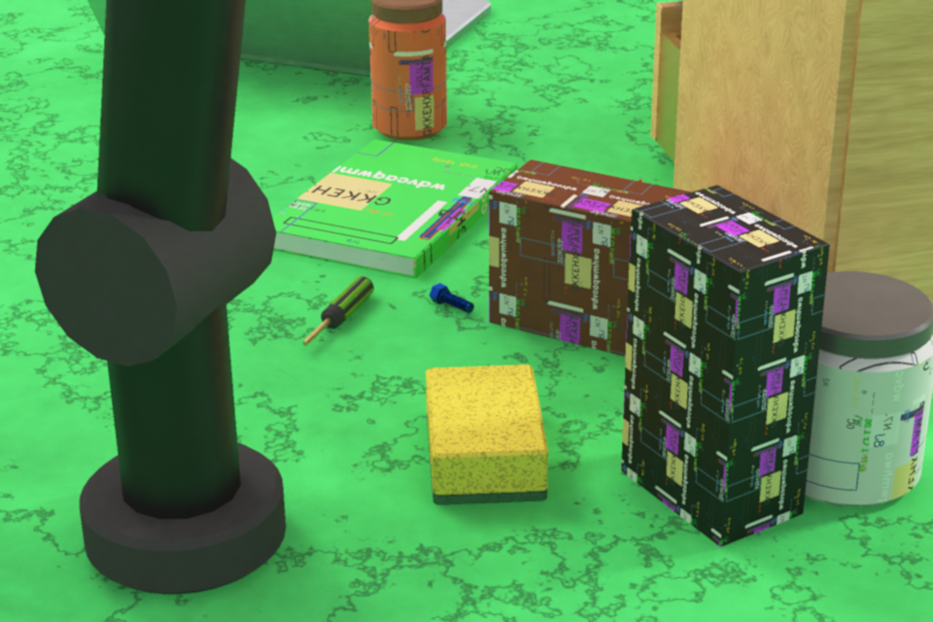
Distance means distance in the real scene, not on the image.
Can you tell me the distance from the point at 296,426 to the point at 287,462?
1.63 inches

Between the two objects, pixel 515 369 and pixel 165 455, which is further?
pixel 515 369

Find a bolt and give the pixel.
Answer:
[446, 296]

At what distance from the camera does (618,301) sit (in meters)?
1.154

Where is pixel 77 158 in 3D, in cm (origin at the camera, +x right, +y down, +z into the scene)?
(-32.7, -12.8, 147.8)

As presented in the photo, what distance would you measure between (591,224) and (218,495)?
325 millimetres

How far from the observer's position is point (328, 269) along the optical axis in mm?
1289

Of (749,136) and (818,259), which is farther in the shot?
(749,136)

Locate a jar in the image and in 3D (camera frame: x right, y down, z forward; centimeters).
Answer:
[408,68], at (-4.8, -20.3, 147.1)

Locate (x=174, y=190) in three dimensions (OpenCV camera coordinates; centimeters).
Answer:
(-14.2, -5.8, 85.3)

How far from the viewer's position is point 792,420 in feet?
3.174

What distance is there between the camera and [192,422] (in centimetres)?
92.2

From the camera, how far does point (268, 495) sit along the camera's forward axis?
965 millimetres

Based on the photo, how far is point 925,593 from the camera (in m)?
0.941

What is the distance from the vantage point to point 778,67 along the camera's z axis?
1.114 meters

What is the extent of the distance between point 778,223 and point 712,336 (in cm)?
7.4

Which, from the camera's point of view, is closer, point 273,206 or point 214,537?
point 214,537

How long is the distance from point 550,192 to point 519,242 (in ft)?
0.129

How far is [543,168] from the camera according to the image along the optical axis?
1.199 m
